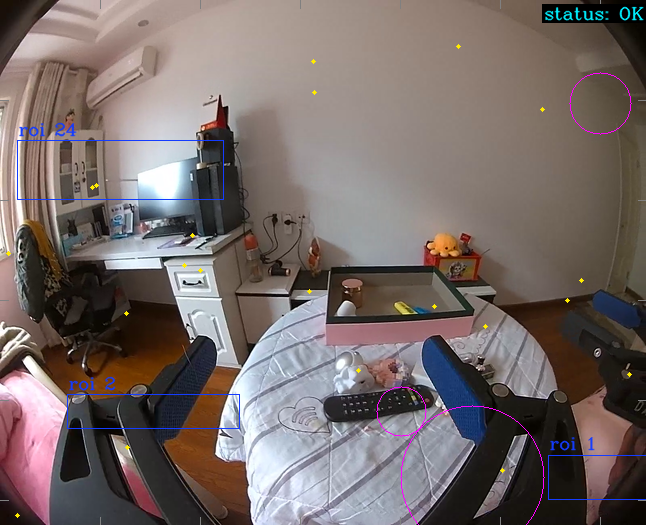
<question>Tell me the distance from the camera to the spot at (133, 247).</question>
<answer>1183 millimeters</answer>
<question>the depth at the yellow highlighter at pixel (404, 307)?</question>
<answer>485 millimeters</answer>
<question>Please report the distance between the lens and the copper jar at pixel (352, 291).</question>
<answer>512 millimeters</answer>
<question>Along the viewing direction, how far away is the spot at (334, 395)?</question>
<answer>296 millimeters</answer>
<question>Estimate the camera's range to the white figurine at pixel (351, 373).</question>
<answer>297 millimeters</answer>
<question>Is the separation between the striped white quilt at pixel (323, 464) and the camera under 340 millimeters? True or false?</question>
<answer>true</answer>
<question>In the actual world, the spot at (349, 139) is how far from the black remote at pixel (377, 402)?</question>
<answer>1363 millimeters</answer>
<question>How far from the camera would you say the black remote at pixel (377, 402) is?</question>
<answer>278 millimeters</answer>
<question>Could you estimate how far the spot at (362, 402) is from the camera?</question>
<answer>280 millimeters</answer>
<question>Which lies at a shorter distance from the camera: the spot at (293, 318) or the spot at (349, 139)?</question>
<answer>the spot at (293, 318)</answer>
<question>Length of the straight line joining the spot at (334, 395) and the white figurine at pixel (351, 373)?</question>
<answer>39 millimeters</answer>
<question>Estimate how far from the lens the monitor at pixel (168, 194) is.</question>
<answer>1330 millimeters</answer>
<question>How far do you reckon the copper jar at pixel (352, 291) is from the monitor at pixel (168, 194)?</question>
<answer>1397 millimeters</answer>
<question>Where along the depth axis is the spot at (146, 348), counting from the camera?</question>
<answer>1367 millimeters</answer>
